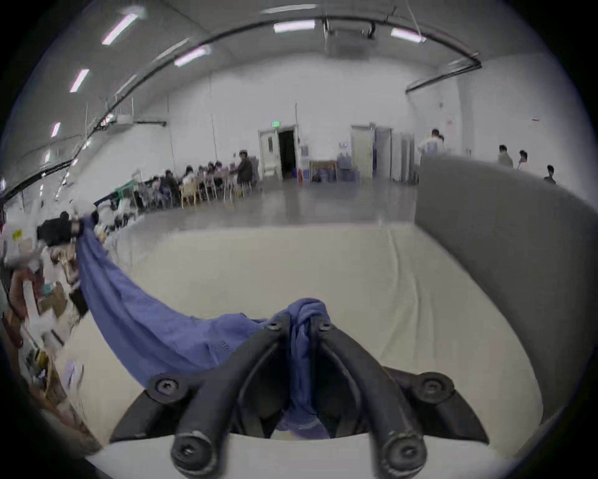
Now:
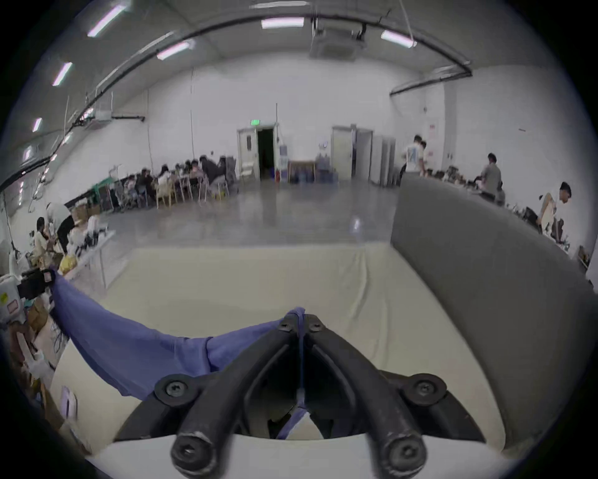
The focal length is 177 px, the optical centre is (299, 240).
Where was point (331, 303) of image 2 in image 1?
[362, 270]
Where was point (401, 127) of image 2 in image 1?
[419, 123]
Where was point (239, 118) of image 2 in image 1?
[260, 119]
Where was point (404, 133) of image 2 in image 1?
[422, 130]
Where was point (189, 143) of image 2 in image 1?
[211, 146]
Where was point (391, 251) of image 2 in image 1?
[416, 229]
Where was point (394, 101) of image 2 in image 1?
[410, 98]
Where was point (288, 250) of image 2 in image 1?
[317, 228]
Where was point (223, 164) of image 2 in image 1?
[246, 165]
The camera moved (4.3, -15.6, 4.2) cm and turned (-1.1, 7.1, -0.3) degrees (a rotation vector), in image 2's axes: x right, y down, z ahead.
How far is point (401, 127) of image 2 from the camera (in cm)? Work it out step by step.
Match in image 1: (419, 123)
Lens distortion: too large to triangulate
Estimated depth ≈ 496.9 cm
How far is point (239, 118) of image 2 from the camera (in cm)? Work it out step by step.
Match in image 1: (260, 119)
Lens distortion: too large to triangulate
Estimated depth ≈ 484.5 cm
